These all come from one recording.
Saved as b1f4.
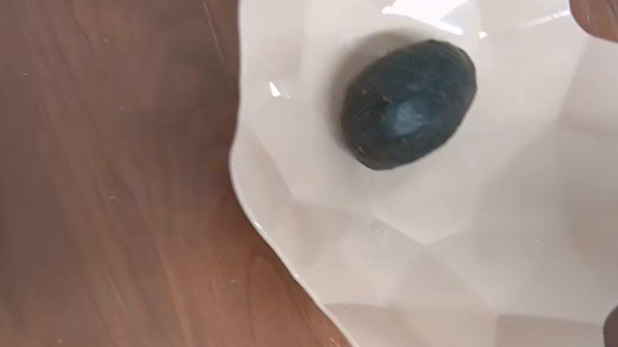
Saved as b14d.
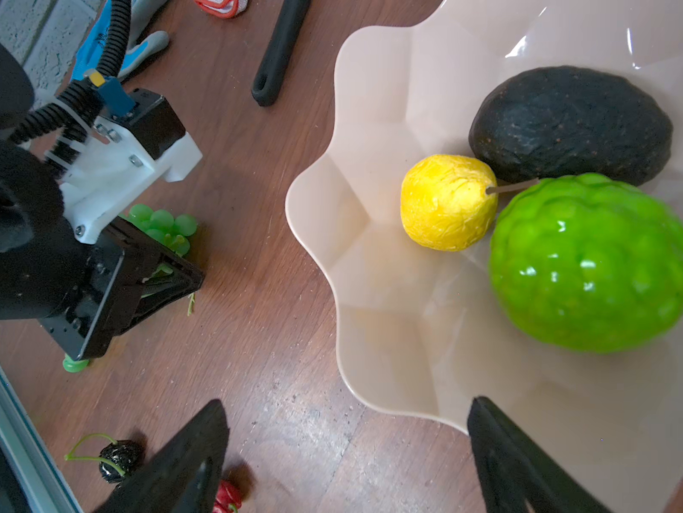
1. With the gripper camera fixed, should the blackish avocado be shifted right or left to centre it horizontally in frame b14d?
left
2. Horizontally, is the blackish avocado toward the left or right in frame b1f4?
right
